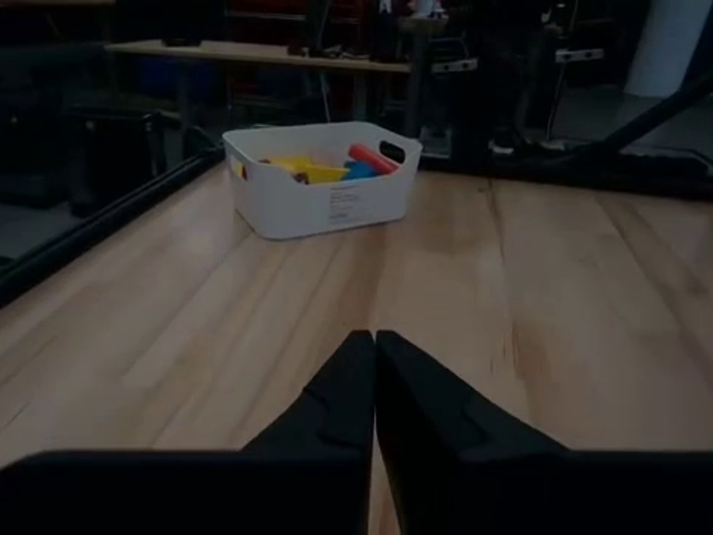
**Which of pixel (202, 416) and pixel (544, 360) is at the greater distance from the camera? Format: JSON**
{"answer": "pixel (544, 360)"}

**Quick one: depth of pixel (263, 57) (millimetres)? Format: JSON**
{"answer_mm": 2802}

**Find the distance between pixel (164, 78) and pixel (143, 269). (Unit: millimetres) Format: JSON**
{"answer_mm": 3721}

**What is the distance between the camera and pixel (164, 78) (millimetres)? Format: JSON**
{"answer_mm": 3603}

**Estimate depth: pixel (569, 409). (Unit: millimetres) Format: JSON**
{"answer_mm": 309}

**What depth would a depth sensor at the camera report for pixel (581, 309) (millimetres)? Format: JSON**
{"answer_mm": 414}

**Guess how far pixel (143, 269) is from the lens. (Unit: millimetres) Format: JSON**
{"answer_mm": 423}

